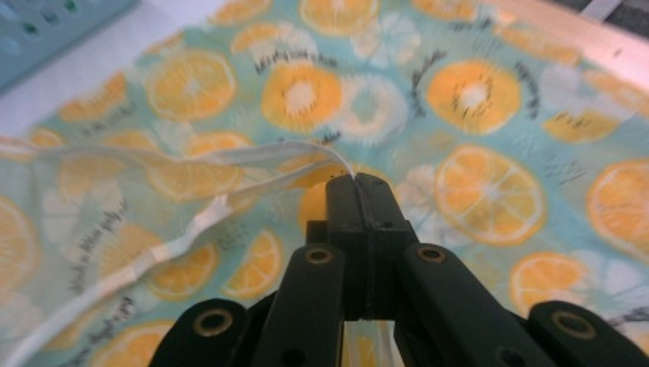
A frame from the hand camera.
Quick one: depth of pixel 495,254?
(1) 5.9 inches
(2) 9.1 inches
1
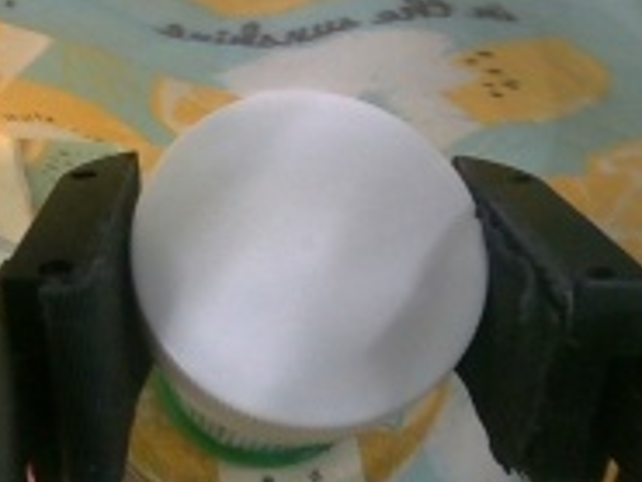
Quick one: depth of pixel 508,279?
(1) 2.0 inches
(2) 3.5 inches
2
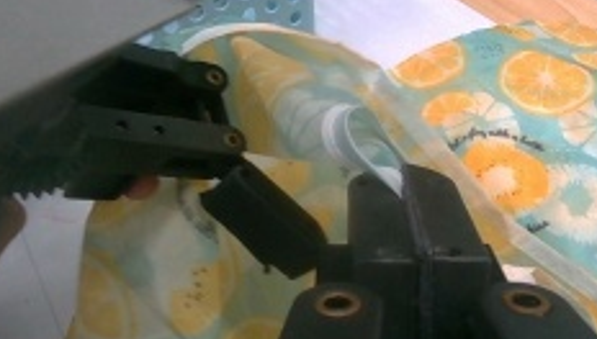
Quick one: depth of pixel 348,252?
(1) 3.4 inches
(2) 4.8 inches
1
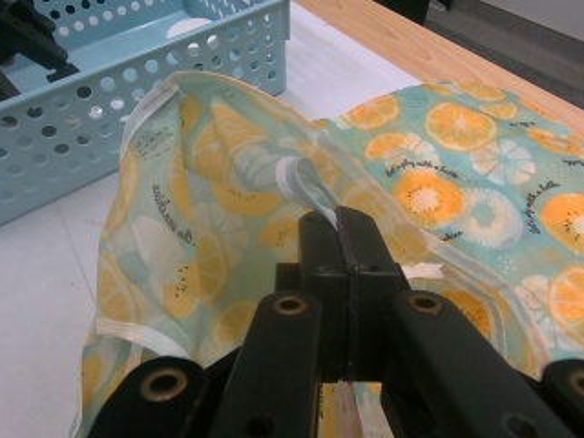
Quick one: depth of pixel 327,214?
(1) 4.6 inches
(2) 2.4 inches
1
